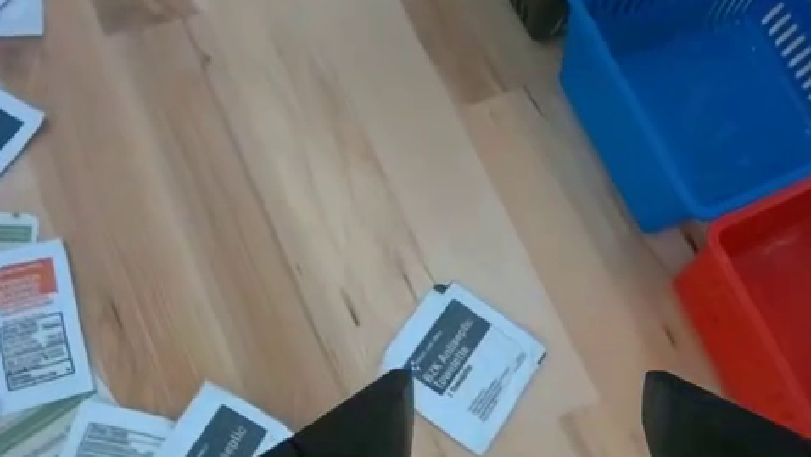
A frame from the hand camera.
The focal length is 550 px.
The blue bin lies at roughly 294mm from the camera.
The loose packet measures 57mm across.
